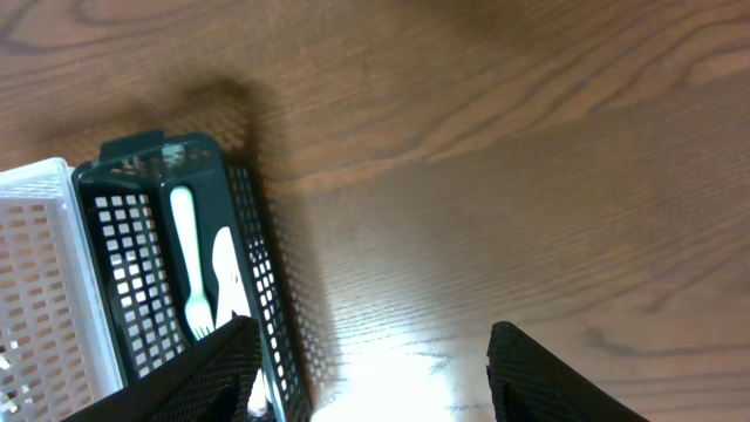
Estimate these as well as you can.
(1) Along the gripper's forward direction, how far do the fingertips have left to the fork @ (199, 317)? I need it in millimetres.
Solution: 215 mm forward.
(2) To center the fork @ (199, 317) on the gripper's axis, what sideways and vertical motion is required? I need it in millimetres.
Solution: The gripper should go 166 mm to the left and 174 mm down.
